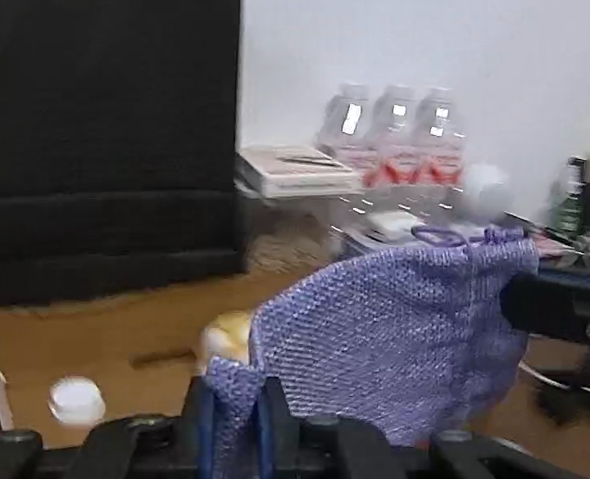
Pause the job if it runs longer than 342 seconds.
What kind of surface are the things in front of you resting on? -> A brown wooden-looking tabletop.
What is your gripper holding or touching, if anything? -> Your gripper is holding a purple knitted piece of fabric.
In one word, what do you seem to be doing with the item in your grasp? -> Lifting
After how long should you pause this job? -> You should pause it if it runs longer than 342 seconds.
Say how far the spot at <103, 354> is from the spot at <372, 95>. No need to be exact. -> 44 centimeters
